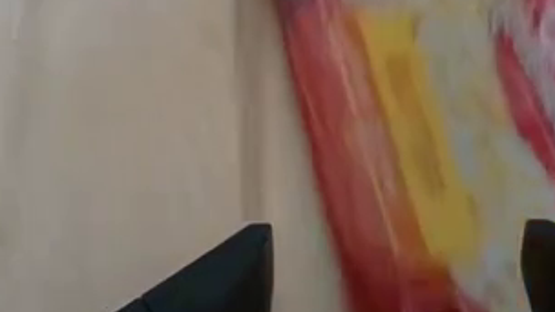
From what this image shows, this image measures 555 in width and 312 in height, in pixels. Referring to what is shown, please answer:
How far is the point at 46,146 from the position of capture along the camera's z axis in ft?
0.419

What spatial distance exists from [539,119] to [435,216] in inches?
1.60

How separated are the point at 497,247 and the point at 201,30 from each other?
8.6 centimetres

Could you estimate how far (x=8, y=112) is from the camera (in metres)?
0.129

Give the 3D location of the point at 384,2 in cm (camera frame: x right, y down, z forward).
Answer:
(2.7, -3.8, 14.5)

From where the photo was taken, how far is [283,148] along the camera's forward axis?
139 millimetres

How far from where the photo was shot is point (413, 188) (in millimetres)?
130

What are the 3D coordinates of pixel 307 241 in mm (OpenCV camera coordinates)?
(7, 19, 133)

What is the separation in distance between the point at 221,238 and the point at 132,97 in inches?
1.46

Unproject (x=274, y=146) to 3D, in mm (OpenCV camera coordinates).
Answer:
(0, -2, 139)

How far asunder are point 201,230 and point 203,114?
0.027m

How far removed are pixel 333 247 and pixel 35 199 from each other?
0.204 ft

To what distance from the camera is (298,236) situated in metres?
0.133

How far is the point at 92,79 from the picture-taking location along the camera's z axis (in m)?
0.135

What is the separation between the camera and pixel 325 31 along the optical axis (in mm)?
139

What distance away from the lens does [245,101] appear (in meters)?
0.141

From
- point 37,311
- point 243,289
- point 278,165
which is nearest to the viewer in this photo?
point 243,289

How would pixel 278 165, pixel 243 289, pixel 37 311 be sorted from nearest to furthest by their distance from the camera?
1. pixel 243 289
2. pixel 37 311
3. pixel 278 165

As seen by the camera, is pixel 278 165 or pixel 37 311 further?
pixel 278 165

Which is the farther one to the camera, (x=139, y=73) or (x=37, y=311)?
(x=139, y=73)

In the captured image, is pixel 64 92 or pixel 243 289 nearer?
pixel 243 289

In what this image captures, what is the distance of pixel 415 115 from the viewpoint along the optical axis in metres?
0.136
